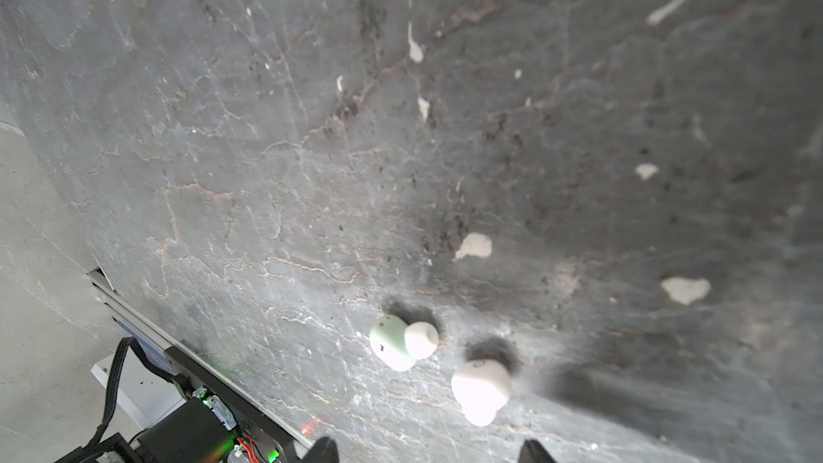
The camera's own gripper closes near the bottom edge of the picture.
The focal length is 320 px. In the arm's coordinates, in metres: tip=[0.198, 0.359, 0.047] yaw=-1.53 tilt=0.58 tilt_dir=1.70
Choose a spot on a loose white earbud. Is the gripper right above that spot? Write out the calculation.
Loose white earbud: at (480, 387)
Spot straight below the gripper: (462, 397)
Gap right in the image ~ 0.005 m
Gap up in the image ~ 0.007 m
Image right, in the arm's axes = (cos(yaw), sin(yaw)) = (cos(-1.53), sin(-1.53)) = (0.041, -0.999)
Image up, in the arm's axes = (-sin(yaw), cos(yaw)) = (0.999, 0.041)
Move = gap right * image right + gap up * image up = 0.005 * (0.041, -0.999) + 0.007 * (0.999, 0.041) = (0.007, -0.005) m
Goal = tip + move = (0.198, 0.359) + (0.007, -0.005) = (0.205, 0.354) m
Length of the move = sqrt(0.007**2 + (-0.005)**2) = 0.009 m
Lined up (within 0.02 m)? 0.009 < 0.02, so yes
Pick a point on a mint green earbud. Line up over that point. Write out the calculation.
Mint green earbud: at (392, 342)
Spot straight below the gripper: (462, 397)
Gap right in the image ~ -0.029 m
Gap up in the image ~ 0.011 m
Image right, in the arm's axes = (cos(yaw), sin(yaw)) = (cos(-1.53), sin(-1.53)) = (0.041, -0.999)
Image up, in the arm's axes = (-sin(yaw), cos(yaw)) = (0.999, 0.041)
Move = gap right * image right + gap up * image up = -0.029 * (0.041, -0.999) + 0.011 * (0.999, 0.041) = (0.010, 0.029) m
Goal = tip + move = (0.198, 0.359) + (0.010, 0.029) = (0.208, 0.388) m
Length of the move = sqrt(0.010**2 + 0.029**2) = 0.031 m
Lined up before the move (within 0.02 m)? 0.031 >= 0.02, so no
